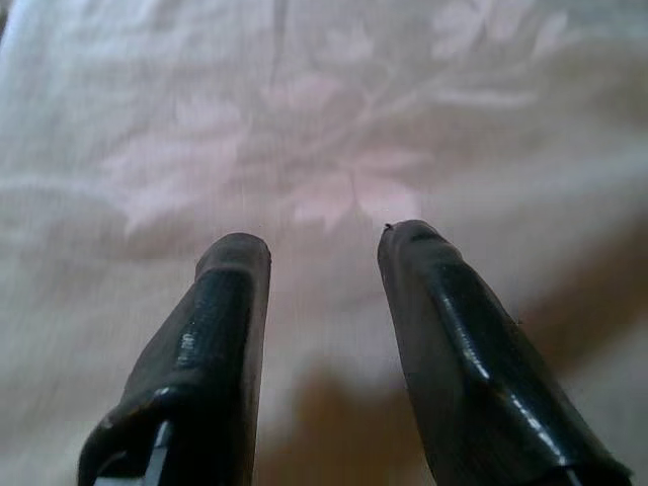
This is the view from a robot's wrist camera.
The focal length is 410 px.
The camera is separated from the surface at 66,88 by 7 inches.
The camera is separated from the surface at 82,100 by 7 inches.
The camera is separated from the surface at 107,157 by 6 inches.
